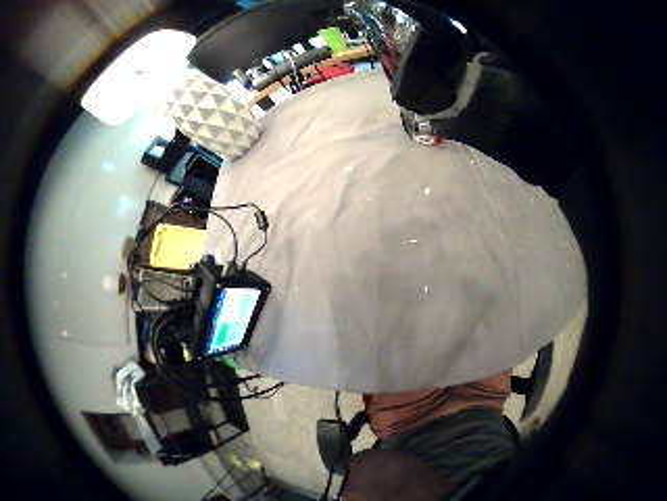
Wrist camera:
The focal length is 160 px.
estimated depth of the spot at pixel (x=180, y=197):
175 cm.
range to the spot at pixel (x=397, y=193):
16 cm.
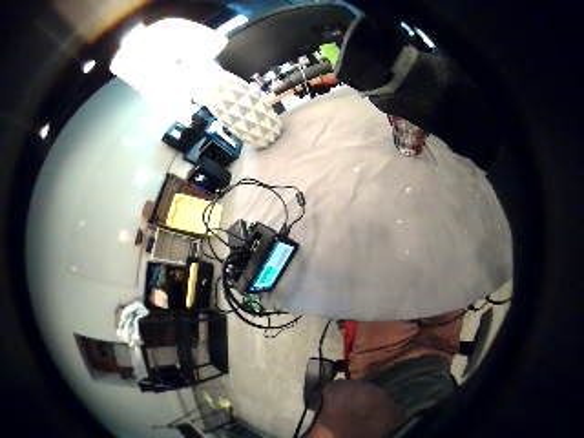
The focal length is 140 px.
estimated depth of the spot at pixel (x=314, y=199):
28 cm.
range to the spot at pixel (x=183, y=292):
107 cm.
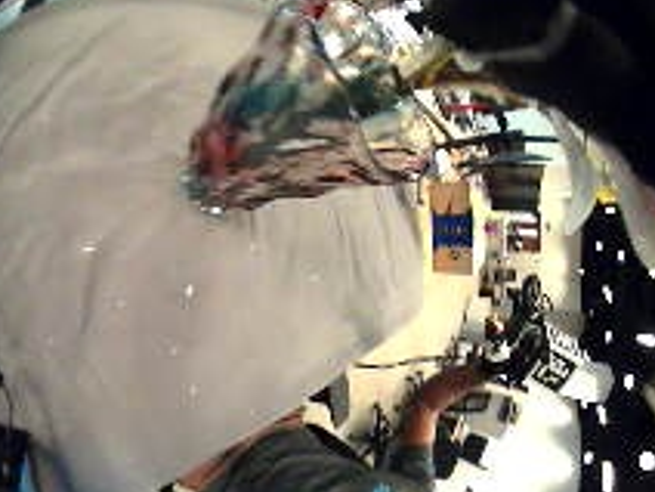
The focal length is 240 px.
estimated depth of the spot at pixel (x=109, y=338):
17 cm.
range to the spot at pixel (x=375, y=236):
65 cm.
